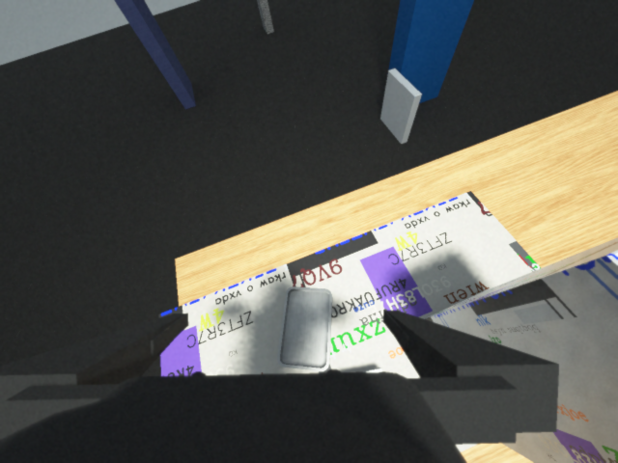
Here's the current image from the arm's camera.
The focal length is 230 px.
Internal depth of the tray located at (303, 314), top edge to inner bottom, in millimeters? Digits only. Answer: 12
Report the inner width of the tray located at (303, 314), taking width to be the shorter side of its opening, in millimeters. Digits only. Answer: 59
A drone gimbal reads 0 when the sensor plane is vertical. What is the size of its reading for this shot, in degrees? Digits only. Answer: 62
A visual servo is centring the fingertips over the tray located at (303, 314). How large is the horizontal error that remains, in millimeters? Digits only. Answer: 21
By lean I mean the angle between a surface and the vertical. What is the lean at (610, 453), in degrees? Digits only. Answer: 0
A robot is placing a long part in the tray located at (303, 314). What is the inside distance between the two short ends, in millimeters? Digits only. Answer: 93
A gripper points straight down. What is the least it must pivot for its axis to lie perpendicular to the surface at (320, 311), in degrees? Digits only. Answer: 0
